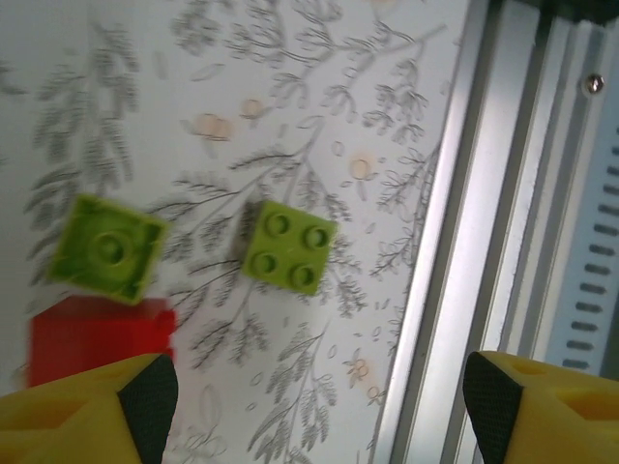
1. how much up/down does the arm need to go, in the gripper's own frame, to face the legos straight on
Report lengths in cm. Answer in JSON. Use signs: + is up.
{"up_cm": 0.2}
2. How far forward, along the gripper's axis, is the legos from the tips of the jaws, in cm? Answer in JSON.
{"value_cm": 6.3}
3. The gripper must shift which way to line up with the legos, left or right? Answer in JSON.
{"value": "left"}
